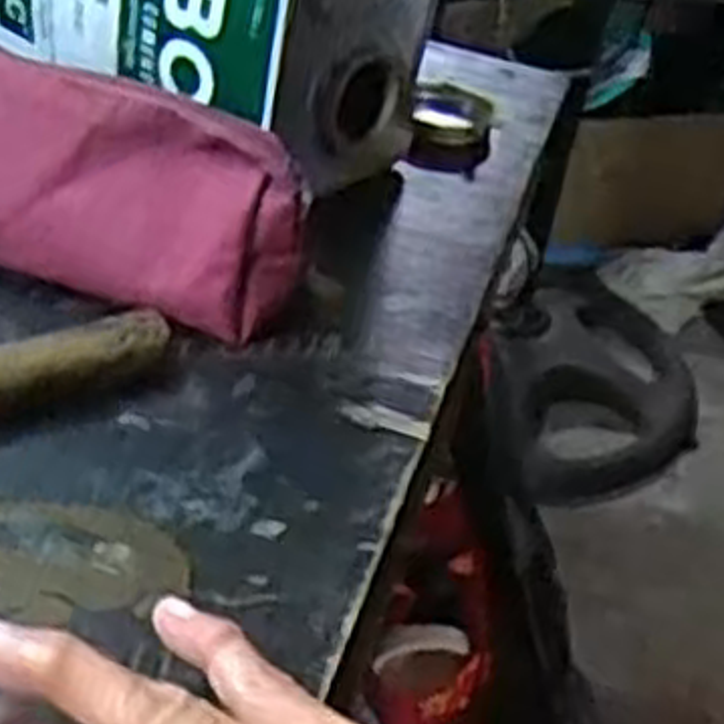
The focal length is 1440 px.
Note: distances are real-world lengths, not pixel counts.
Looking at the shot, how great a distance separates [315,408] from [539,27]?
1.359 m

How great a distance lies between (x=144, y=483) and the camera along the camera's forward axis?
0.445 metres

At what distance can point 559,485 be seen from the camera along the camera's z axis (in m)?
1.596

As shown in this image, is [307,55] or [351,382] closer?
[351,382]

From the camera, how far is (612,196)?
1.949m

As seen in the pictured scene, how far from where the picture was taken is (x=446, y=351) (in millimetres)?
532

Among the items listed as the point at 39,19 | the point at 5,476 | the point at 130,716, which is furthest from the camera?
the point at 39,19

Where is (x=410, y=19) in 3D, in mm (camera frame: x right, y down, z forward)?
(20, -146, 616)

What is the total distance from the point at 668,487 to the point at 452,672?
940mm

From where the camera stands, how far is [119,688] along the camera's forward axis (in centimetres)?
32.7

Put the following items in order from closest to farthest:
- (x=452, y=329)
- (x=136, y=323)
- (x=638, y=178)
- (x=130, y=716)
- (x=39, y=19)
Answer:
(x=130, y=716)
(x=136, y=323)
(x=452, y=329)
(x=39, y=19)
(x=638, y=178)

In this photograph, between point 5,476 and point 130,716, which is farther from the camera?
point 5,476

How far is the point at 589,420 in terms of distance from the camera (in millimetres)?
1704

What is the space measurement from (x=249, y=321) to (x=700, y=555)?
1135mm

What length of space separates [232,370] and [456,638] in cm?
33.6

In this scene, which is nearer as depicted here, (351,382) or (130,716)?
(130,716)

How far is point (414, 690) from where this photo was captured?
2.466ft

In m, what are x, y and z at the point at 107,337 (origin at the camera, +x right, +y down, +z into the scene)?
(-0.085, -0.008, 0.475)

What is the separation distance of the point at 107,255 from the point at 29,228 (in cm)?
3.0

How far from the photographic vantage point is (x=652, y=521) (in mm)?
1584

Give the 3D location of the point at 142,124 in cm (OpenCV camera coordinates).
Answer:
(-7.7, -8.4, 50.1)

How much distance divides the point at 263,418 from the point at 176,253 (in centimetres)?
7.1

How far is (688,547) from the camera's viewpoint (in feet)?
5.137
